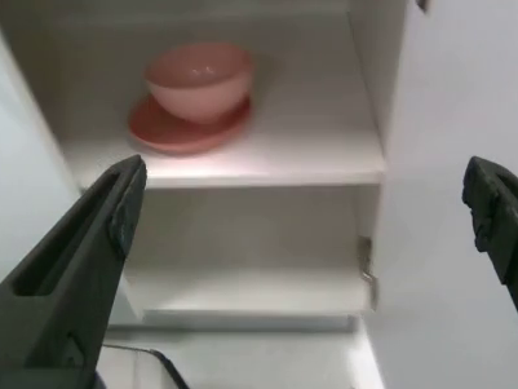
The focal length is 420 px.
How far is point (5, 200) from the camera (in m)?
0.504
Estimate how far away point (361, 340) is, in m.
0.742
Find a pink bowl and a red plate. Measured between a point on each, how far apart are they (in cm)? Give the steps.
Pink bowl: pixel (212, 94), depth ≈ 50.6 cm
Red plate: pixel (164, 132), depth ≈ 53.6 cm
Difference in the image plane ≈ 7.7 cm
Depth difference = 53.6 − 50.6 = 3.0 cm
Distance = √(difference in the image plane² + depth difference²) = √(7.7² + 3.0²) = 8.3 cm
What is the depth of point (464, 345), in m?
0.333
